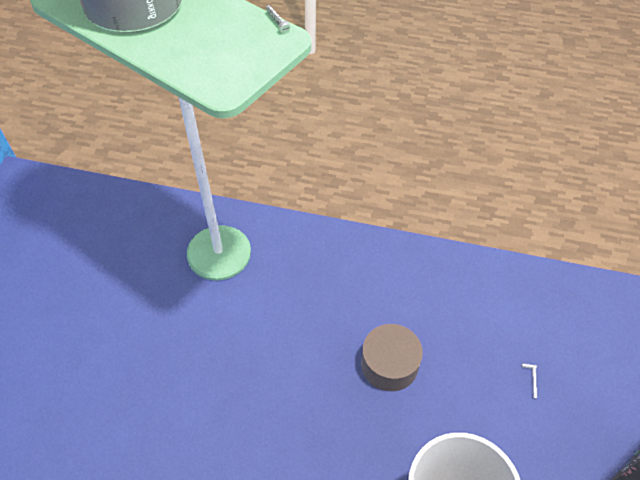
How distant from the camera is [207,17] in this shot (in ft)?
1.45

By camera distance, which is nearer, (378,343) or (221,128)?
(378,343)

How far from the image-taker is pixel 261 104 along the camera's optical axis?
1759 millimetres

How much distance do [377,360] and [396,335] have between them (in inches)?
1.19

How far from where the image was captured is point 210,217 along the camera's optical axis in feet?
2.02

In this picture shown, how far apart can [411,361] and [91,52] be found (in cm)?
162.1

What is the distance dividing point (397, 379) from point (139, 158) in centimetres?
123.9

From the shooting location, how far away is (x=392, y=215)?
1549 mm

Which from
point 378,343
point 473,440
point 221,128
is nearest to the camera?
point 473,440

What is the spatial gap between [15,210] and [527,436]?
0.56m

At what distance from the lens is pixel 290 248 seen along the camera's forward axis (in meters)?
0.68

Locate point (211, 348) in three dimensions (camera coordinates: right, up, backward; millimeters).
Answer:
(-101, -101, -616)

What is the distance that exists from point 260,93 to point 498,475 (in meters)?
0.32

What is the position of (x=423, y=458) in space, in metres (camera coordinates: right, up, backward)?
(0.075, -0.158, -0.481)

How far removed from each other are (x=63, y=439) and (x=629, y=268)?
1.28 m

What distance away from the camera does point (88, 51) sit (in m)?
1.88

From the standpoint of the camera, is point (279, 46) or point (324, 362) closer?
point (279, 46)

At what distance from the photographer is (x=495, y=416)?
1.899 feet

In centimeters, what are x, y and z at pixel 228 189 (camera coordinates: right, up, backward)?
(-22.0, 12.1, -159.3)

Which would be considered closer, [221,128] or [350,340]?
[350,340]

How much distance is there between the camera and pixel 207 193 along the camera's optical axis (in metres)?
0.59

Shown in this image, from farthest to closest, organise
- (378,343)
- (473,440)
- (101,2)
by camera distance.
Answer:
(378,343) → (473,440) → (101,2)

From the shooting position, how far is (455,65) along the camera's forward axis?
72.78 inches
